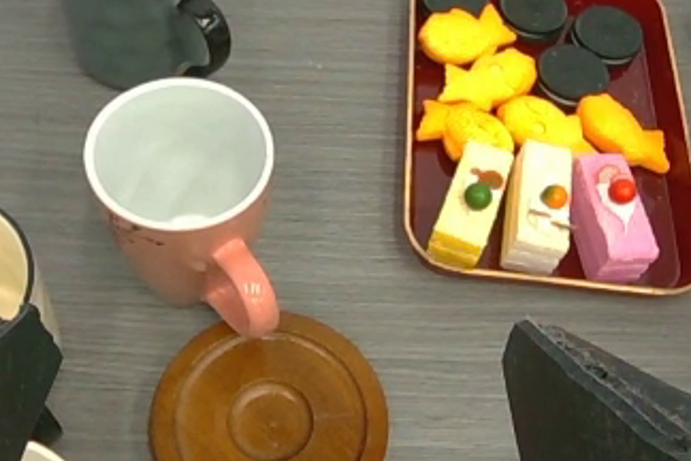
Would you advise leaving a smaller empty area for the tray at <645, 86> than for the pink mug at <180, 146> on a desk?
no
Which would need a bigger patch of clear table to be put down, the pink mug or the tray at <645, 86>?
the tray
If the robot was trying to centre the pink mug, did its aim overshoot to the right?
yes
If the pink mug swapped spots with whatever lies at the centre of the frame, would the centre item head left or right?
left
